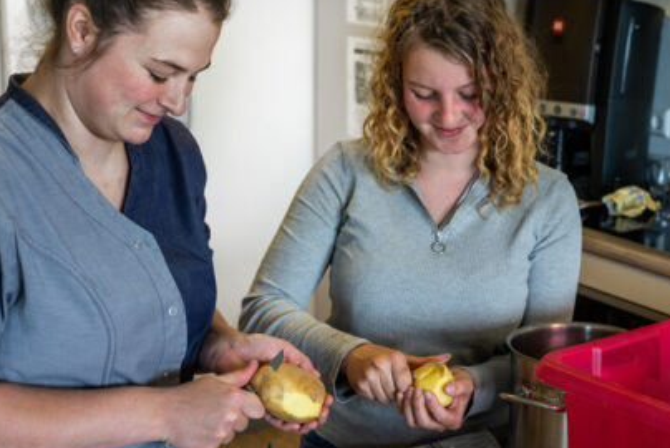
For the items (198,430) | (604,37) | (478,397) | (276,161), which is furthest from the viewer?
(276,161)

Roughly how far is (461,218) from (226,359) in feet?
1.45

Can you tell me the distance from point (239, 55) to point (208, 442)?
92.4 inches

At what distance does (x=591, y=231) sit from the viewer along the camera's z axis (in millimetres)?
2849

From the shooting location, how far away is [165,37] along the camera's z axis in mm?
1303

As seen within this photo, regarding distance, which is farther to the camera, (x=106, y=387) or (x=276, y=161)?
(x=276, y=161)

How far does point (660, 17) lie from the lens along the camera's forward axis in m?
3.14

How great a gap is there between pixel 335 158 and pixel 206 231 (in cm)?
33

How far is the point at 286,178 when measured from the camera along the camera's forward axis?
3651 millimetres

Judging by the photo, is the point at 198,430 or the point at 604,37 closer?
the point at 198,430

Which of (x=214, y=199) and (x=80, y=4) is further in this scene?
(x=214, y=199)

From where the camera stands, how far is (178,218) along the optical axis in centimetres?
150

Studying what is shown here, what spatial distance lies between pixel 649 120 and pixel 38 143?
7.50 ft

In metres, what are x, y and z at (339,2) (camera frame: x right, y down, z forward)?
(0.01, -0.66, 3.48)

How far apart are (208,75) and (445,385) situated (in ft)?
7.02

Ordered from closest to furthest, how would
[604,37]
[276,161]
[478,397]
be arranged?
1. [478,397]
2. [604,37]
3. [276,161]

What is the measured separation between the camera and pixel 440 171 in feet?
5.84

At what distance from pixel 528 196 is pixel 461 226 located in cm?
12

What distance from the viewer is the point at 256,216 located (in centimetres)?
362

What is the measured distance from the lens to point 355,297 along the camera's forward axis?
1771 millimetres

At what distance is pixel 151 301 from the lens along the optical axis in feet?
4.57

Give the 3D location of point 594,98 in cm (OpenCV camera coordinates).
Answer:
(70, -34, 309)

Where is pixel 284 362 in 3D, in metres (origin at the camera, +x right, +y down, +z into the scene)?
(-0.06, 0.17, 1.46)
